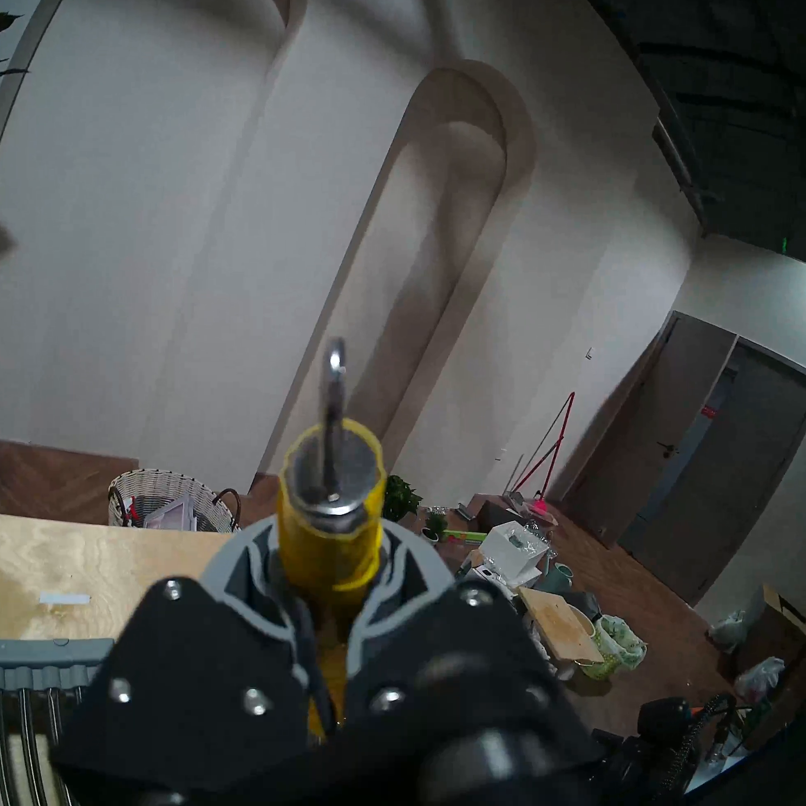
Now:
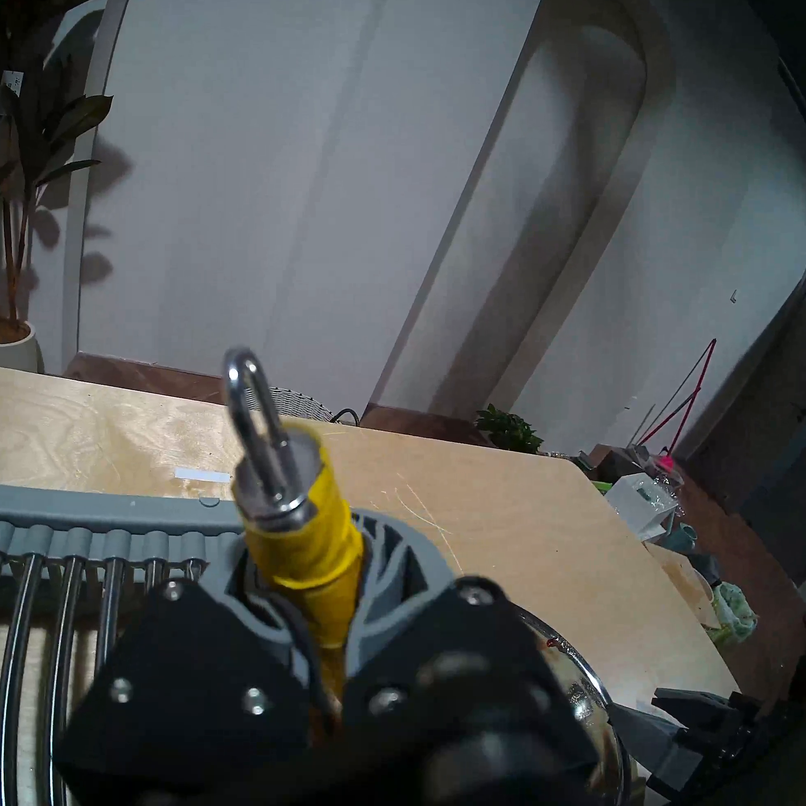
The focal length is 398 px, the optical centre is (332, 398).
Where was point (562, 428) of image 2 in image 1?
[442, 482]
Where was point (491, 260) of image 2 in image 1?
[365, 336]
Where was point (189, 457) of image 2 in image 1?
[52, 581]
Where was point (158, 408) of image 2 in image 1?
[24, 533]
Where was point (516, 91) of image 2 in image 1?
[384, 186]
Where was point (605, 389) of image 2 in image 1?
[476, 445]
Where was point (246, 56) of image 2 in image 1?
[133, 144]
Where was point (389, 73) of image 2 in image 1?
[267, 171]
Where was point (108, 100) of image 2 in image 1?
out of view
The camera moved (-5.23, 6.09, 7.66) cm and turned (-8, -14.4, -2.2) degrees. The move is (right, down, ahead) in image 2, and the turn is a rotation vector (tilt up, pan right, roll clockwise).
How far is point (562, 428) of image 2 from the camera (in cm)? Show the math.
Same point in image 1: (442, 482)
Lens distortion: too large to triangulate
Estimated depth ~ 225.1 cm
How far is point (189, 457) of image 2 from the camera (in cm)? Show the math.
Same point in image 1: (52, 581)
Lens distortion: too large to triangulate
Estimated depth ~ 33.4 cm
